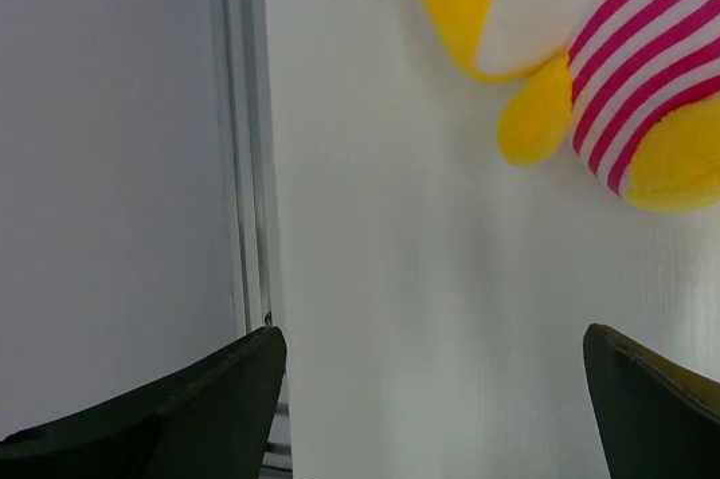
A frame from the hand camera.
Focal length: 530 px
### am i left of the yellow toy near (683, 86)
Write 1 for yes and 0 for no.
1

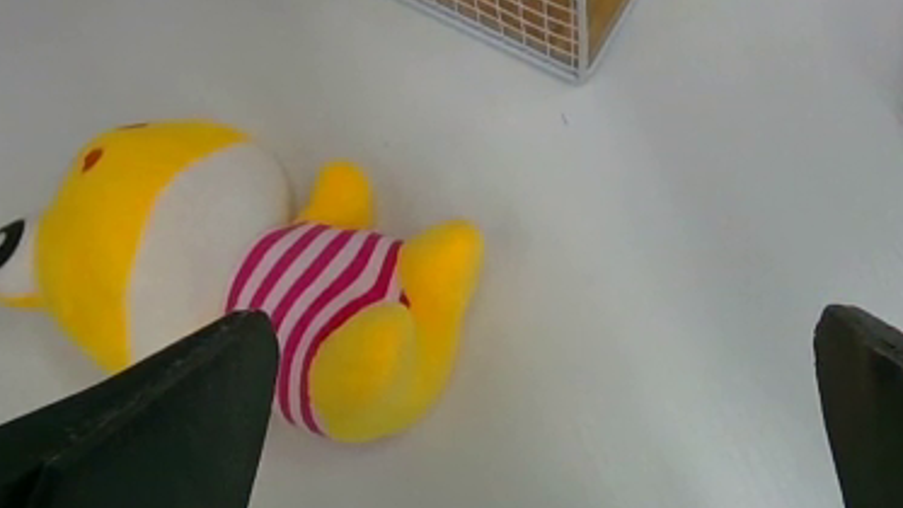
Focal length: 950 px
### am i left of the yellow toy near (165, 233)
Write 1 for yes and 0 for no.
0

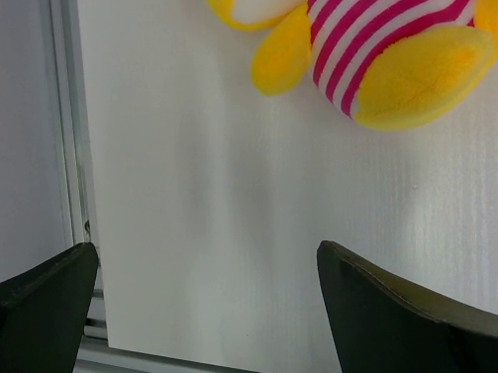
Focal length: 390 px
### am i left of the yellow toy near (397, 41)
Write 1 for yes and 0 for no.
1

